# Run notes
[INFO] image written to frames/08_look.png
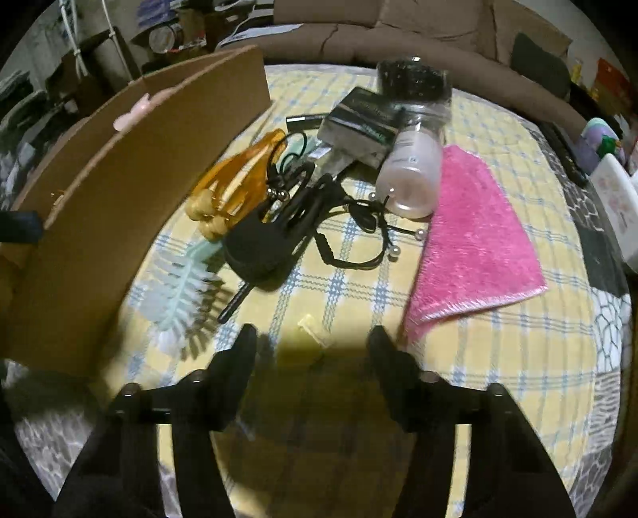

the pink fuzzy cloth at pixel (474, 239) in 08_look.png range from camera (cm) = 13
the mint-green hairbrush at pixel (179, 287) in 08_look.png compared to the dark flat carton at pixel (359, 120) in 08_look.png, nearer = mint-green hairbrush
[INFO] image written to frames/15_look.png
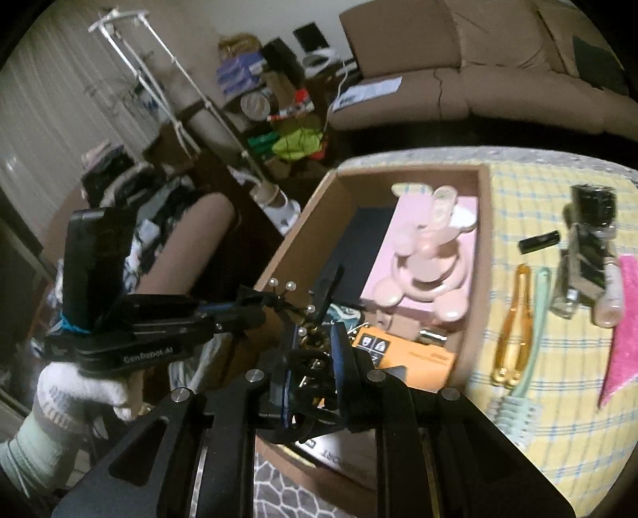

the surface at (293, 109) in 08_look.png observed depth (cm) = 26
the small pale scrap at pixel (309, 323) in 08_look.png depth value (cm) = 14
